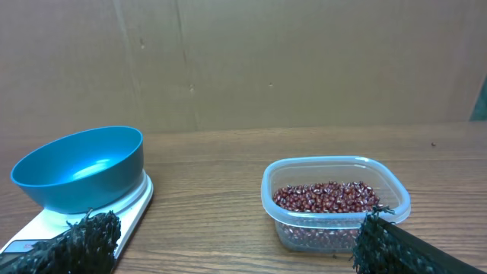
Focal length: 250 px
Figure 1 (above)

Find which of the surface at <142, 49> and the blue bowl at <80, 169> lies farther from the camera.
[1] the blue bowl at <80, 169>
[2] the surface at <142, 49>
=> 2
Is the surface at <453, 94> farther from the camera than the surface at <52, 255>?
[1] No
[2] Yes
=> 2
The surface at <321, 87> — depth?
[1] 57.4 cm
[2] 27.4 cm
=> 1
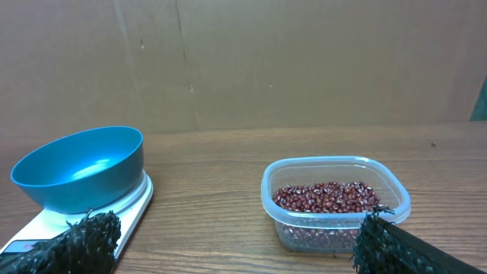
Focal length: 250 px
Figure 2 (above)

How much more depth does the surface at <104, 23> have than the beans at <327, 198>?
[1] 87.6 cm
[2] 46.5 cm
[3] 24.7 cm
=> 3
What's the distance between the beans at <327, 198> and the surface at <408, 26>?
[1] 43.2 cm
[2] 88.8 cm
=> 1
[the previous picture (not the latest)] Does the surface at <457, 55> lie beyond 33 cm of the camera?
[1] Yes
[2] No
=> 1
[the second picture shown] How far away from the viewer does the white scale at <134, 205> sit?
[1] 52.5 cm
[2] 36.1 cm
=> 2
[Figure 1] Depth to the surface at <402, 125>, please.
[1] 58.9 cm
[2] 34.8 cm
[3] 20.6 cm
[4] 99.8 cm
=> 1
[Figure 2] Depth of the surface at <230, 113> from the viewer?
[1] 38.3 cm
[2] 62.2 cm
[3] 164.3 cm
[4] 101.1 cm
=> 2
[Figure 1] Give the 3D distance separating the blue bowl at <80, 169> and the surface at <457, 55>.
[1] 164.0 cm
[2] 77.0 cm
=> 2
